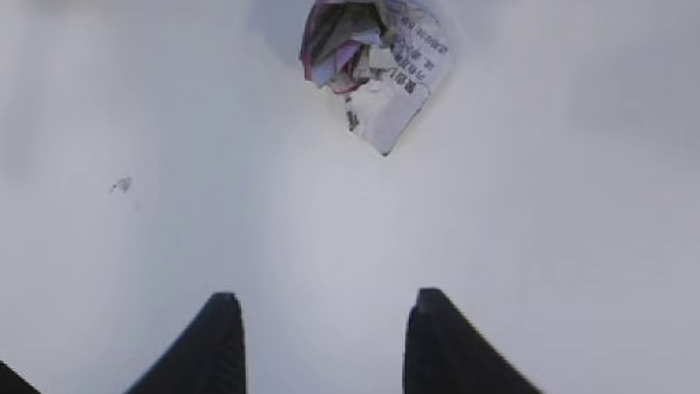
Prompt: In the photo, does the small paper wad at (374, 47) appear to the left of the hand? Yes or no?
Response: no

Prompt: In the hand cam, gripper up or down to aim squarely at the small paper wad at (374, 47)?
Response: up

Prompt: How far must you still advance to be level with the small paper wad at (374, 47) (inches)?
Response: 4

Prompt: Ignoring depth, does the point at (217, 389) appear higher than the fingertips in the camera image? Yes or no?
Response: no

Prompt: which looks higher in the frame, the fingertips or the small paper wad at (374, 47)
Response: the small paper wad at (374, 47)

